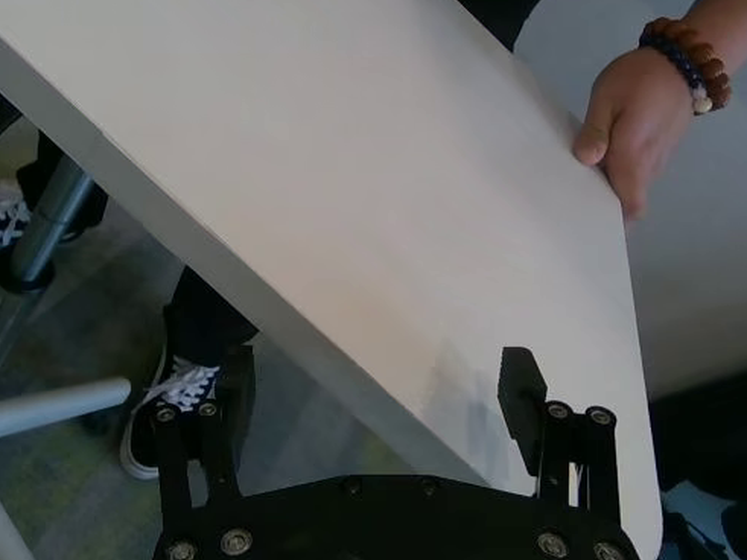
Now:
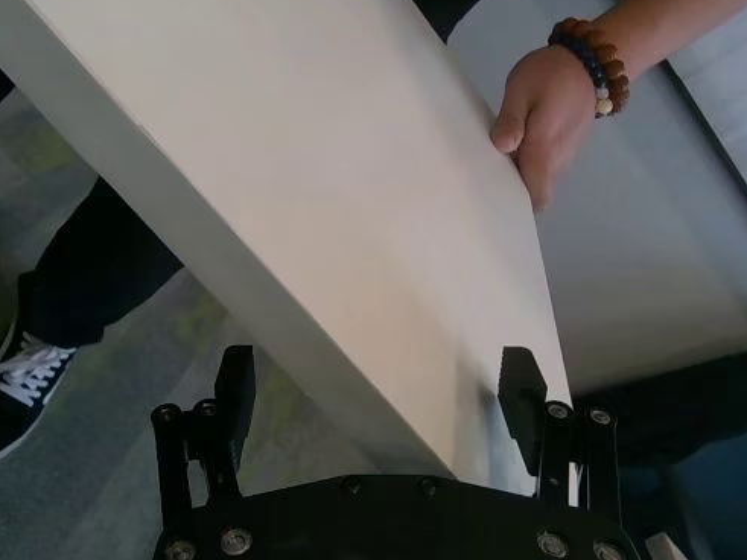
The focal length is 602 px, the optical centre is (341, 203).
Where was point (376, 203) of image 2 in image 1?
[440, 234]
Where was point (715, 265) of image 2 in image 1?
out of view
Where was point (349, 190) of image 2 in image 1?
[414, 229]
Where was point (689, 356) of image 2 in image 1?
out of view
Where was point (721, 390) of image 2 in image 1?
out of view
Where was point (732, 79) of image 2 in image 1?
out of view
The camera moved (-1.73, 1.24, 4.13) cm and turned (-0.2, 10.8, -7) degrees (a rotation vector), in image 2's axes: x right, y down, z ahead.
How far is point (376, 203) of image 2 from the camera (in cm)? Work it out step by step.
Same point in image 1: (440, 234)
Lens distortion: small
With the camera's turn undone = (440, 234) rotated by (0.2, -10.8, 7) degrees = (322, 236)
Parallax in x = 322 - 376 = -54 px
Pixels from centre = 322 - 341 = -19 px
Depth = (focal length * move right - pixels from centre * move ahead) / parallax = (602 * (-1.73) - (-19) * 4.13) / (-54) = (-1041.46 - (-78.47)) / (-54) = -962.99 / (-54) = 17.8 cm
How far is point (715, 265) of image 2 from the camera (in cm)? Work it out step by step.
Same point in image 1: out of view, so can't triangulate
Estimated depth ≈ 131.2 cm
